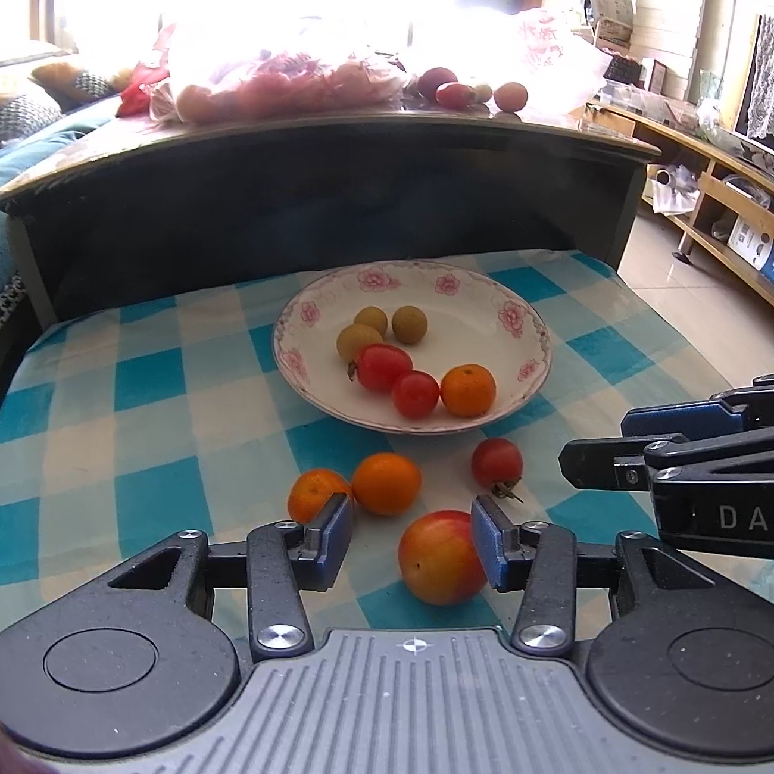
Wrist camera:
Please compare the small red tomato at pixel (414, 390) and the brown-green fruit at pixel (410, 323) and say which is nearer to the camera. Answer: Should be the small red tomato.
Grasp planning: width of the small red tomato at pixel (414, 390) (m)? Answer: I'd estimate 0.027 m.
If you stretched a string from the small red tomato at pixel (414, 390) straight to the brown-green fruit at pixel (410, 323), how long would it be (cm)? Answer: That's roughly 7.3 cm.
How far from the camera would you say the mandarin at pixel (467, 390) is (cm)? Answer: Its depth is about 25.1 cm.
